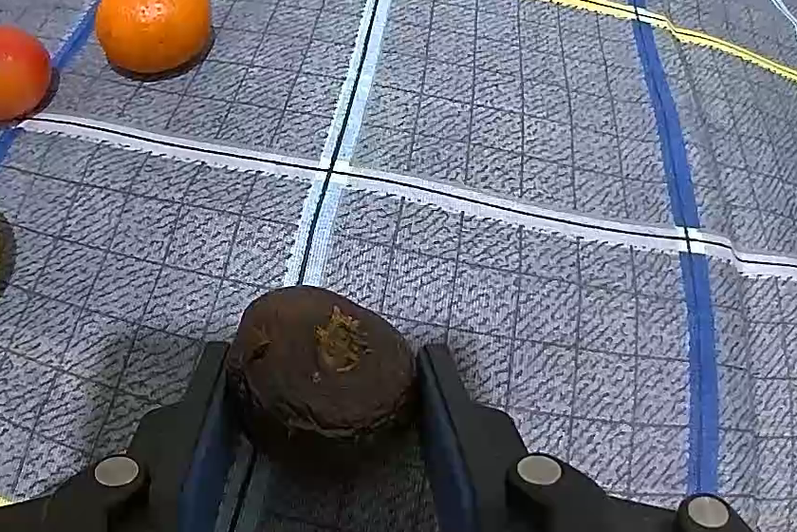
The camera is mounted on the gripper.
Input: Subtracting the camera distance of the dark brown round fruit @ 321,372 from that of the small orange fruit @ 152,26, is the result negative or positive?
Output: positive
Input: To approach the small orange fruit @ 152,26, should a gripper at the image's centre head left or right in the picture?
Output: left
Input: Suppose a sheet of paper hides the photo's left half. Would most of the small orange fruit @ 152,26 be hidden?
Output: yes
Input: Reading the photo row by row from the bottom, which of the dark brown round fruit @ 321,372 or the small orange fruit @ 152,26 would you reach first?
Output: the dark brown round fruit
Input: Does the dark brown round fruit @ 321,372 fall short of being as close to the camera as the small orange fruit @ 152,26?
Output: no
